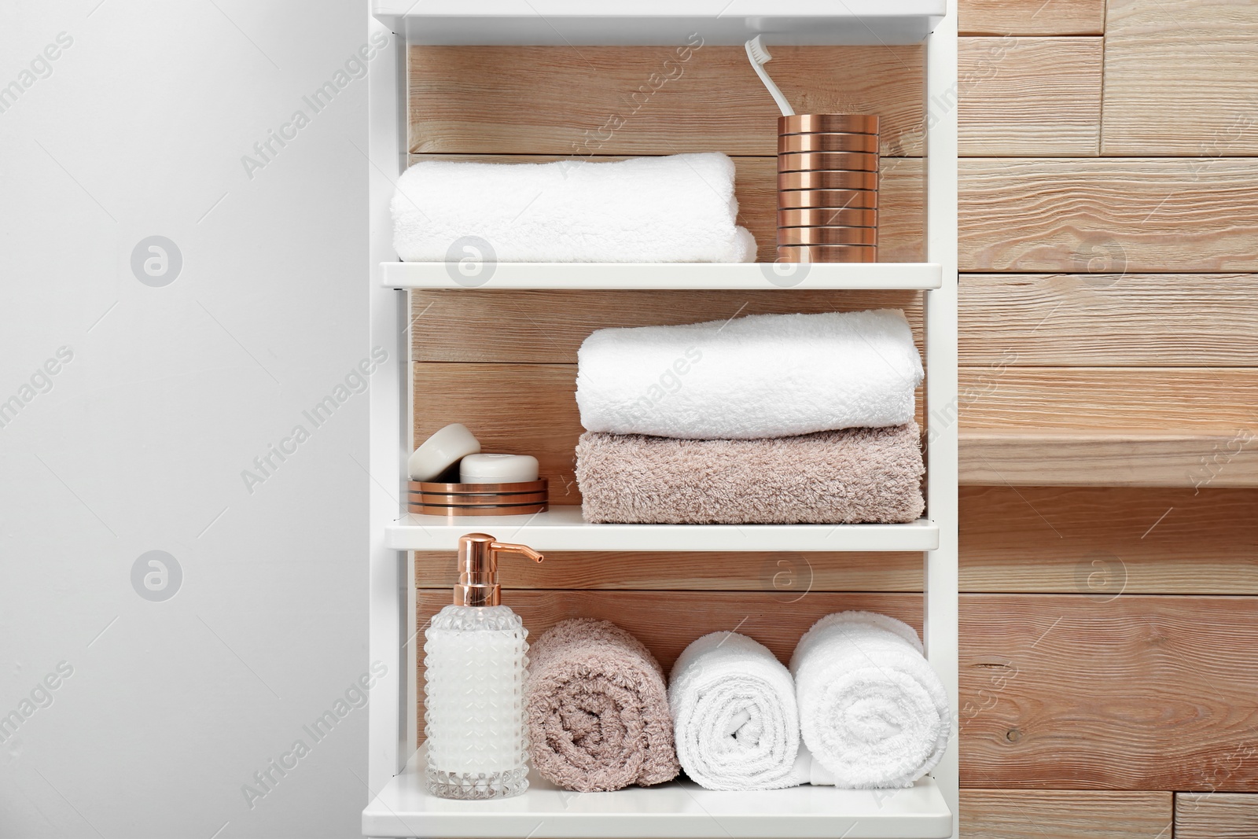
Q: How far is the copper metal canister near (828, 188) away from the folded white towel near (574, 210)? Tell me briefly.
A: roughly 181 millimetres
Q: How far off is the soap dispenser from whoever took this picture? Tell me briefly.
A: Roughly 959 millimetres.
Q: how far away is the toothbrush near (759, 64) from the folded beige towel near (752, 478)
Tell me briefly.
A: Best guess: 318 millimetres.
